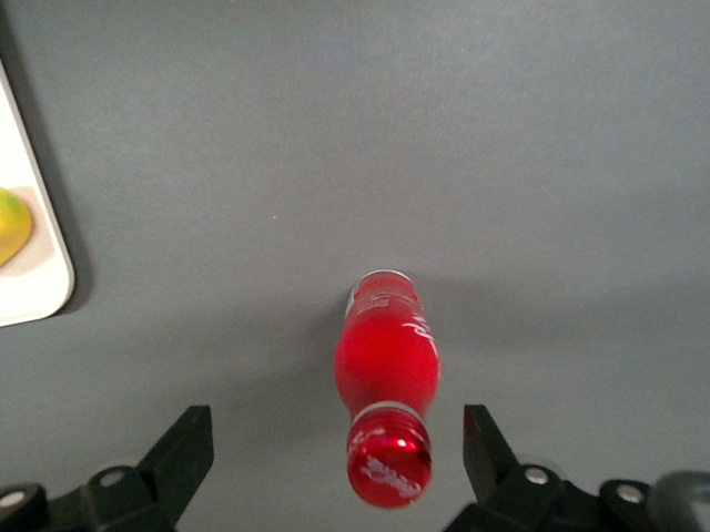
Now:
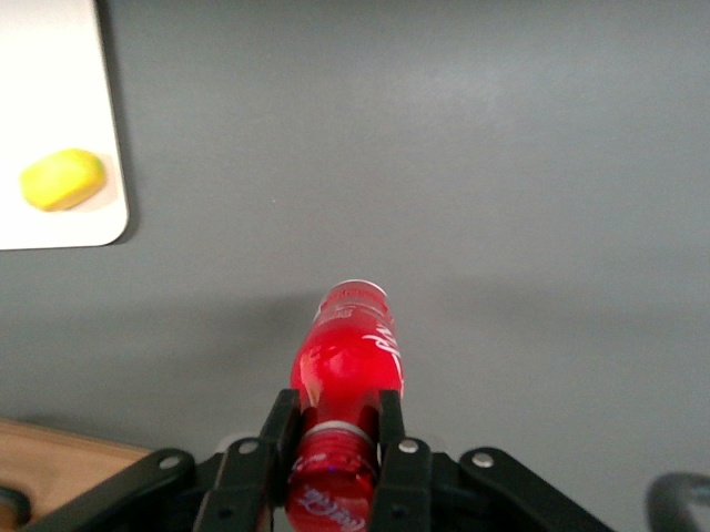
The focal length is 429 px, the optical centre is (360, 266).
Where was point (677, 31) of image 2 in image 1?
out of view
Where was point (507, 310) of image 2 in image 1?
[654, 325]
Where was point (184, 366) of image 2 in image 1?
hidden
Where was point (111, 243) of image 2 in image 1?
[59, 311]
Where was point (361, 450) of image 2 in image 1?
on the gripper
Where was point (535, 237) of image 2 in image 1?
[686, 206]
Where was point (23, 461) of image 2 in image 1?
out of view
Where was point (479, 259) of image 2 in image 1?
[601, 254]
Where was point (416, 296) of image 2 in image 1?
[510, 324]
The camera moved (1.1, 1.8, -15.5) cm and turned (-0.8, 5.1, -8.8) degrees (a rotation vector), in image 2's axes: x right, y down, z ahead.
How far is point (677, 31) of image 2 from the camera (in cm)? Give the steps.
In image 1: out of view, so can't triangulate
Estimated depth ≈ 42.7 cm
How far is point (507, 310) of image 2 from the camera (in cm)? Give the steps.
In image 1: (654, 325)
Lens distortion: small
Without the rotation = (654, 325) rotated by (0.8, -5.1, 8.8) degrees = (589, 355)
Shift in x = 589 − 507 = 82 px
Pixels from centre = 589 − 360 = 229 px
Depth = (focal length × move right − pixels from centre × move ahead) / shift = (429 × 1.1 − 229 × (-15.5)) / 82 = (471.9 − (-3549.5)) / 82 = 4021.4 / 82 = 49.0 cm
